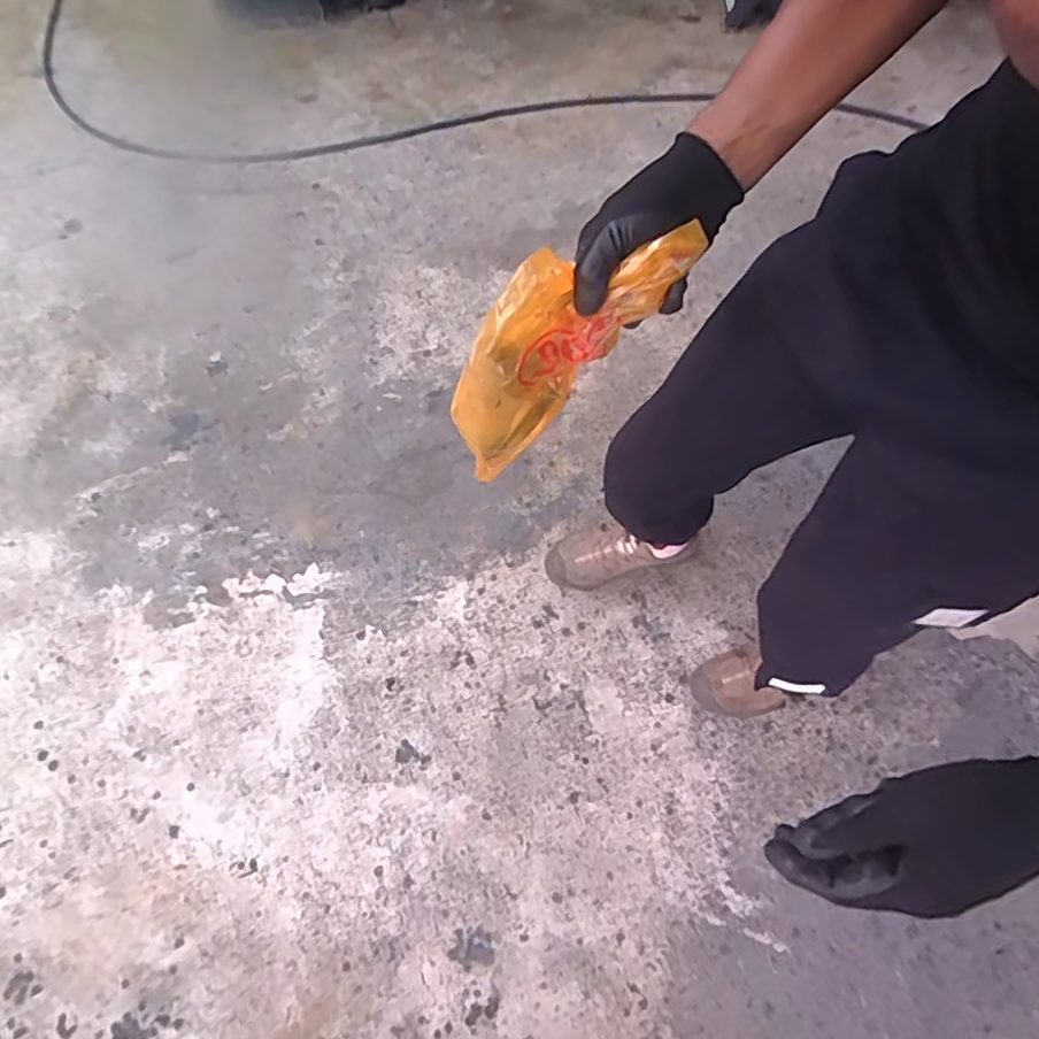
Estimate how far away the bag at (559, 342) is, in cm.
52.9
